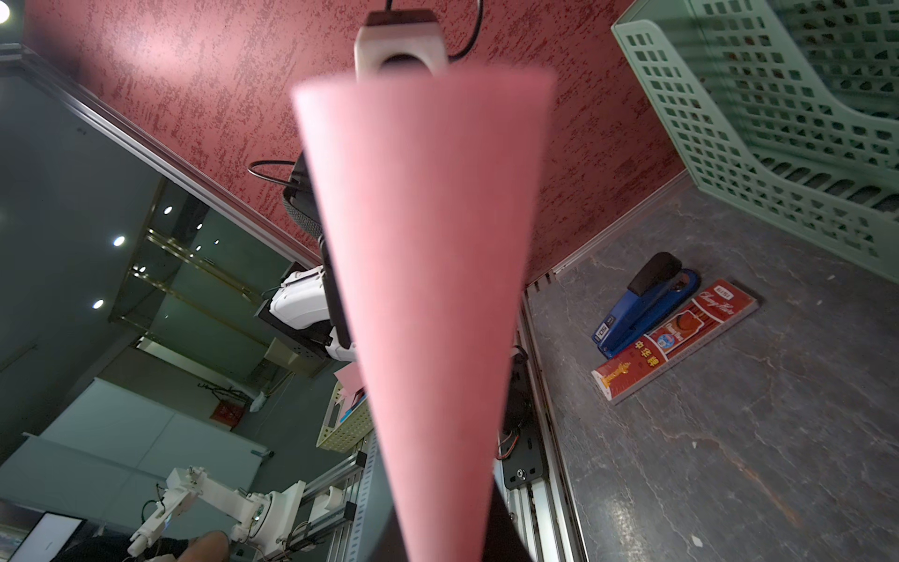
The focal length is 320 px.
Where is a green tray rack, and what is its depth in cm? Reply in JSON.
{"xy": [778, 192], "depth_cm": 34.1}
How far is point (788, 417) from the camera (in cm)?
29.2
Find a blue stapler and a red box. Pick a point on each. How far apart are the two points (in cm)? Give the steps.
Blue stapler: pixel (663, 284), depth ~ 41.5 cm
Red box: pixel (722, 305), depth ~ 37.0 cm
Difference in the image plane ~ 4.5 cm
Depth difference = 41.5 - 37.0 = 4.5 cm
Distance = sqrt(difference in the image plane**2 + depth difference**2) = sqrt(4.5**2 + 4.5**2) = 6.4 cm
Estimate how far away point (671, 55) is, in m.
0.335
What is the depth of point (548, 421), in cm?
49.0
